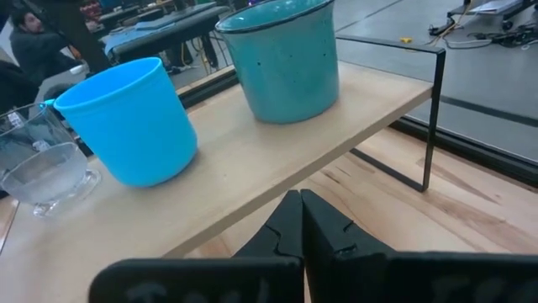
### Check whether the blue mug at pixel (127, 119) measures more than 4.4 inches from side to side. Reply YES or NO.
NO.

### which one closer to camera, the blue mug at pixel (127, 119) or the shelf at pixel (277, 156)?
The blue mug.

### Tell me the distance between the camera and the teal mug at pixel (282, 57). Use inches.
8.8 inches.

